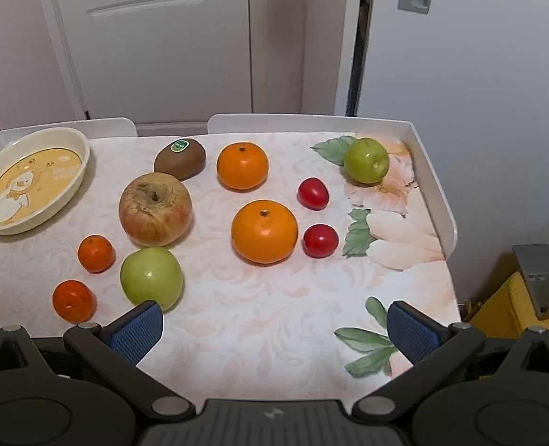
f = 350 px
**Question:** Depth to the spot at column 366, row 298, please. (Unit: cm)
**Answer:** 30.3 cm

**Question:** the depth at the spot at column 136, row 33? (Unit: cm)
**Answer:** 109.9 cm

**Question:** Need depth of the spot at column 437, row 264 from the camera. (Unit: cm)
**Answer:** 32.2 cm

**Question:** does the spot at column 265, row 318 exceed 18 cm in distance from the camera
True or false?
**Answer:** true

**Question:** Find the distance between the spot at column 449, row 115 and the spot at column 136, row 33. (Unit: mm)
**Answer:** 1131 mm

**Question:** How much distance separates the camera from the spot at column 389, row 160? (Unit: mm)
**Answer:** 384 mm

